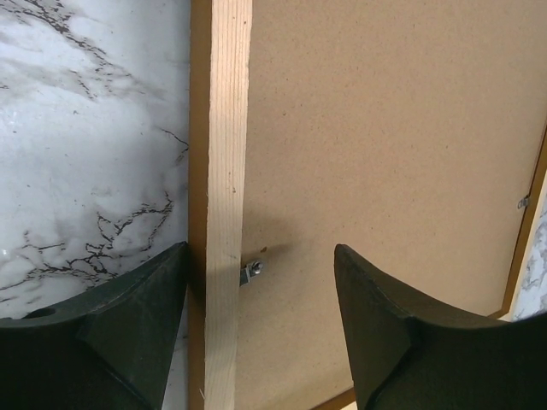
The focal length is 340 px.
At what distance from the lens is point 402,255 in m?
0.221

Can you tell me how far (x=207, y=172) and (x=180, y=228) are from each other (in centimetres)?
4.2

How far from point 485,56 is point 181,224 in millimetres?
218

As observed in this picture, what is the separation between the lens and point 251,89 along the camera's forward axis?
0.456ft

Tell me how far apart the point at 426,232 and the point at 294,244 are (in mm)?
111

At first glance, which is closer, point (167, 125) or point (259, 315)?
point (167, 125)

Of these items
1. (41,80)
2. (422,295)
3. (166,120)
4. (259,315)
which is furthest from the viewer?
(259,315)

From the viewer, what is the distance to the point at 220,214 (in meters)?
0.130

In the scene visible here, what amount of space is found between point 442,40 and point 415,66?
0.027 meters

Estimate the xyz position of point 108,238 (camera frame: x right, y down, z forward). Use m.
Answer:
(-0.069, 0.012, 0.137)

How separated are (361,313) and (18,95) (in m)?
0.137

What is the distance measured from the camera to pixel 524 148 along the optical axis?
0.918 feet

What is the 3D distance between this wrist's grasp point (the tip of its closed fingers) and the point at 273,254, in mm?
18

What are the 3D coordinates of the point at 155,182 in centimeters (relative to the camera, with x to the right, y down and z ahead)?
(-5.2, -1.2, 14.5)

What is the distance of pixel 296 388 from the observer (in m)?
0.199

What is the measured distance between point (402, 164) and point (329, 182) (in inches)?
2.18

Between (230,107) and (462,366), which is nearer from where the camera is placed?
(462,366)

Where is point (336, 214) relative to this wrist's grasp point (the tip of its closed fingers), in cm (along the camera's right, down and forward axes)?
(3.9, -1.6, 3.2)

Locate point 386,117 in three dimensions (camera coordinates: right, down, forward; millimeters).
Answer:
(60, -50, 182)

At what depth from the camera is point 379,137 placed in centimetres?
18.3

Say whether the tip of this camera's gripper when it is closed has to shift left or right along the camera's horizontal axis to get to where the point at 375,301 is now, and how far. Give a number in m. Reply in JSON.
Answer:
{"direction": "right", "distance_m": 0.033}

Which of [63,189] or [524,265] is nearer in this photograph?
[63,189]

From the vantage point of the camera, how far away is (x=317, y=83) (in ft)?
0.506

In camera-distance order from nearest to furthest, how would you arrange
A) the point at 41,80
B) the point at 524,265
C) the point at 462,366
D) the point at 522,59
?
1. the point at 462,366
2. the point at 41,80
3. the point at 522,59
4. the point at 524,265

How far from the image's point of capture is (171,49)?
0.464 feet

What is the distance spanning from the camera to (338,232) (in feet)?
0.608

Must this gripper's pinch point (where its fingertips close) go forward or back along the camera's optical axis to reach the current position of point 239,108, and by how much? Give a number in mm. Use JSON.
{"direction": "back", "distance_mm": 23}
